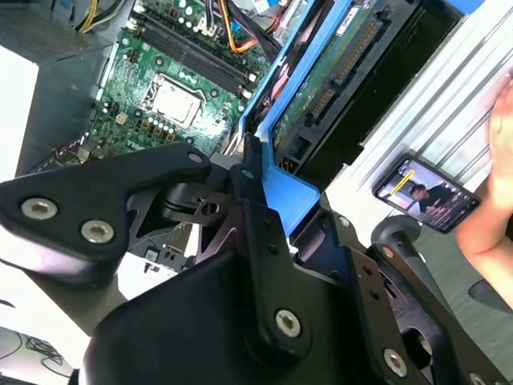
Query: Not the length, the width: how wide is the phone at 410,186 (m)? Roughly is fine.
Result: about 0.08 meters
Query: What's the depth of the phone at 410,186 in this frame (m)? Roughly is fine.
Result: about 0.47 meters
